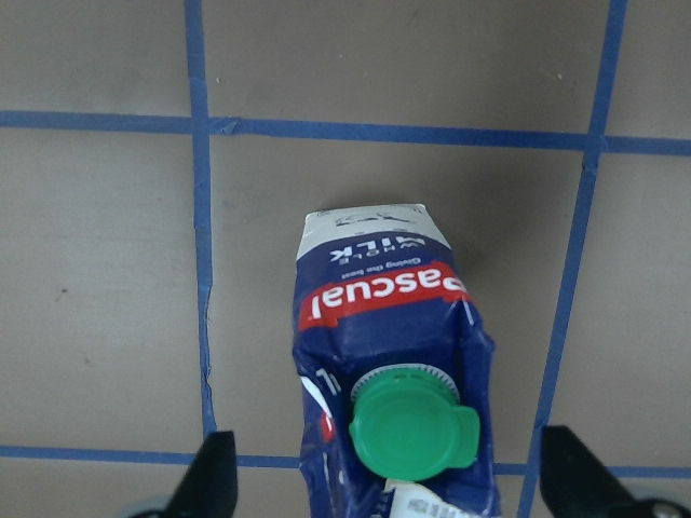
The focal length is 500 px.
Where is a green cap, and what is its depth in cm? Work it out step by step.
Location: (411, 431)
Endpoints: (354, 416), (479, 434)
Apparent size = √((479 − 354)² + (434 − 416)²) = 126 px
Real size ≈ 3.5 cm
Depth = focal length × real size / apparent size = 500 × 3.5 / 126 = 13.9 cm
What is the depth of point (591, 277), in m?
0.330
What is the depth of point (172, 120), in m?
0.298
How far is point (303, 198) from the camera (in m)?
0.313
